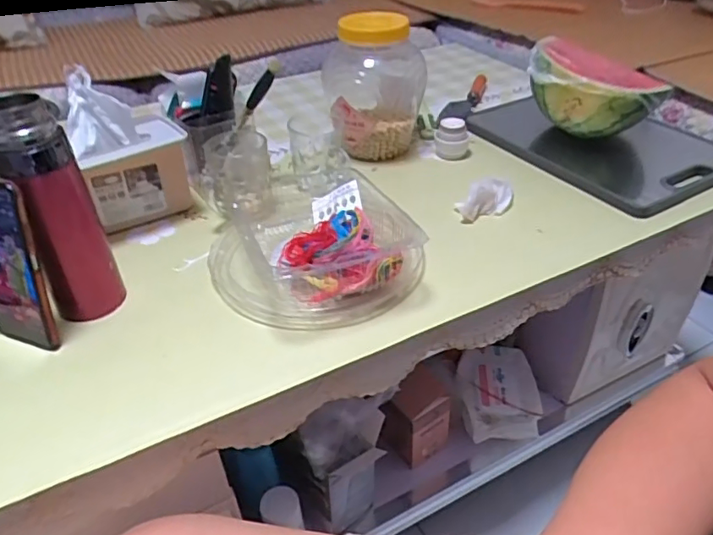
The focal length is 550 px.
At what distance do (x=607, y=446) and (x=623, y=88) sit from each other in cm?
62.0

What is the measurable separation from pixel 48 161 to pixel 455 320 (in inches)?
15.89

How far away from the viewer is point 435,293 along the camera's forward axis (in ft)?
1.89

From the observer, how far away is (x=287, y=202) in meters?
0.71

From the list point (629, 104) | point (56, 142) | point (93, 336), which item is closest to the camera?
point (56, 142)

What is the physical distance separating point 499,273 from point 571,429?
44.5 cm

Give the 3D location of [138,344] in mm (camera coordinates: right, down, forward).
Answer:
(-214, 75, 546)

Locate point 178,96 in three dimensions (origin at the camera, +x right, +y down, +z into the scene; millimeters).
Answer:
(-248, -238, 771)

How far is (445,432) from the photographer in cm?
82.3

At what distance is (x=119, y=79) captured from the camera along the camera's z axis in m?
1.40

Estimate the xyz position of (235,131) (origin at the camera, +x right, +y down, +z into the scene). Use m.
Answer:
(-0.155, -0.174, 0.711)

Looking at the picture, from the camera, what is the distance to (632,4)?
6.202ft

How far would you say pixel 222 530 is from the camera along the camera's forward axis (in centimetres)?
41.3

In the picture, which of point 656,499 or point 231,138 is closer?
point 656,499

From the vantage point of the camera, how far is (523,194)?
73.1 cm

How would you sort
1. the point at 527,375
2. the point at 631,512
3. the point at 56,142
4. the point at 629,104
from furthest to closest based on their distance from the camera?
the point at 527,375 > the point at 629,104 > the point at 56,142 > the point at 631,512

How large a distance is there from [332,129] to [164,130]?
224 mm

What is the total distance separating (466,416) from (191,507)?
17.01 inches

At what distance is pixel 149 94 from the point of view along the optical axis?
1.41 meters

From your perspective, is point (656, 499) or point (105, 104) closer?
point (656, 499)

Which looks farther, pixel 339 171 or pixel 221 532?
pixel 339 171

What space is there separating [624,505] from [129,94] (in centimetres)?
147.2

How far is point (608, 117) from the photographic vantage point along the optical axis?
2.556 feet
